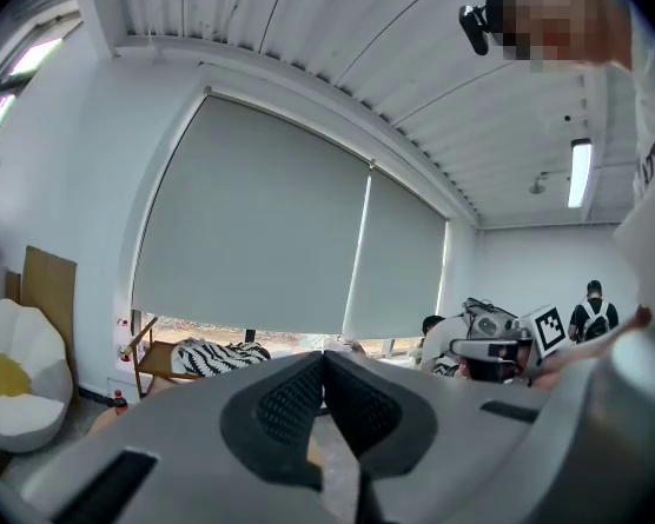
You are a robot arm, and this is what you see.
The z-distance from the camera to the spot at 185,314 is 1.02 metres.
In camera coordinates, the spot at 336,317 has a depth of 1.59 metres.
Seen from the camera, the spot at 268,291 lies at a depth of 1.30 metres.
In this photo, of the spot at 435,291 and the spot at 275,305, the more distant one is the spot at 435,291.
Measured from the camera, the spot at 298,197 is 1.40 metres away.
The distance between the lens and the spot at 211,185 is 1.09 metres.
